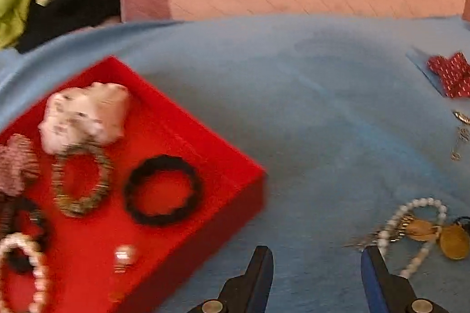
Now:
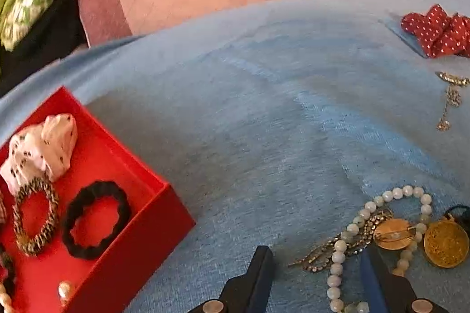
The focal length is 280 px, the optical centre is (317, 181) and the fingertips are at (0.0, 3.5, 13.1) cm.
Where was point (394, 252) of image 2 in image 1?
[419, 243]
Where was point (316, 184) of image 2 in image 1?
[362, 186]
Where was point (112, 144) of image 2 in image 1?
[176, 122]
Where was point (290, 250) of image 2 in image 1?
[345, 235]
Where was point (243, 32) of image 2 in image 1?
[293, 43]
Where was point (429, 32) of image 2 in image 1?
[451, 76]
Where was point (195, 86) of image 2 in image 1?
[254, 85]
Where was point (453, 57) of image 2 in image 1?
[467, 100]
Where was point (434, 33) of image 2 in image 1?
[455, 77]
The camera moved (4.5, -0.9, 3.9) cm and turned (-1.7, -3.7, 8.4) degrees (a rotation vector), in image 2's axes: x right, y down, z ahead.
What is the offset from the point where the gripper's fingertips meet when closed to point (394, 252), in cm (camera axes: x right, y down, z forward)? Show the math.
Match in image 1: (419, 243)
Lens distortion: too large to triangulate
Depth ≈ 12.6 cm
Right of the camera ≈ 3.6 cm
Down from the camera ≈ 3.3 cm
From the fingertips = (right, down, depth) - fingertips = (3.6, 3.3, 12.6) - (0.0, 3.5, 13.1) = (3.6, -0.2, -0.5) cm
Between the fingers? maybe
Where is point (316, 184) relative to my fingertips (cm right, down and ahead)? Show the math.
Match in image 1: (362, 186)
Lens distortion: small
Without the rotation = (362, 186) rotated by (1.7, 3.7, -8.4) degrees = (380, 170)
Disparity in x = 380 - 316 = 64 px
Pixels from centre = 380 - 317 = 63 px
Depth = (focal length · move right - pixels from centre · move ahead) / disparity = (280 · 4.5 - 63 · 3.9) / 64 = (1260 - 245.7) / 64 = 1014.3 / 64 = 15.8 cm
Right of the camera = (x - centre x) · depth / focal length = (316 - 317) · 15.8 / 280 = -0.1 cm
Down from the camera = (y - centre y) · depth / focal length = (184 - 181) · 15.8 / 280 = 0.2 cm
From the fingertips = (right, down, depth) - fingertips = (-0.1, 0.2, 15.8) - (0.0, 3.5, 13.1) = (-0.1, -3.3, 2.7) cm
Between the fingers? no
